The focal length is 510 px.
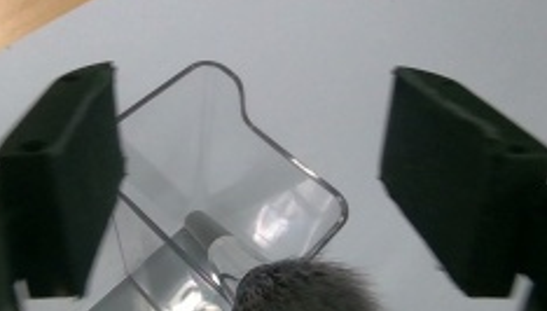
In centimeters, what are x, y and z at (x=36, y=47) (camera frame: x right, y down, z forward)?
(-13.3, -6.0, 27.0)

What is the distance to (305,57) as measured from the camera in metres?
0.30

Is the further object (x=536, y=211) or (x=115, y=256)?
(x=115, y=256)

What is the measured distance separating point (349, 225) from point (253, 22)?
14.0 centimetres

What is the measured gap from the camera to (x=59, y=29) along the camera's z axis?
281mm

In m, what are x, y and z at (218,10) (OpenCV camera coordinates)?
(-0.034, -0.089, 0.308)

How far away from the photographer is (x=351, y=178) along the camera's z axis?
0.25 metres

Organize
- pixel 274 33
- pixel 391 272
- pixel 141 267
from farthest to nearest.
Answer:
pixel 274 33
pixel 391 272
pixel 141 267

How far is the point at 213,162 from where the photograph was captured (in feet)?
0.59

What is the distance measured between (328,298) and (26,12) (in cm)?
30.7

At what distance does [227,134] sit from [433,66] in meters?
0.19

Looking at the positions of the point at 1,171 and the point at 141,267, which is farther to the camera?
the point at 141,267

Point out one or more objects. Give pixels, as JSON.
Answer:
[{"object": "clear holder", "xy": [197, 223]}]

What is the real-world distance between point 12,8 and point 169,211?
20.8 cm

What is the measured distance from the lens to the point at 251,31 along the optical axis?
11.89 inches

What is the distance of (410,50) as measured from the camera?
1.025ft

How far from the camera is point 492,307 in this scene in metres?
0.23

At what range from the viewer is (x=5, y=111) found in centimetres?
24.5
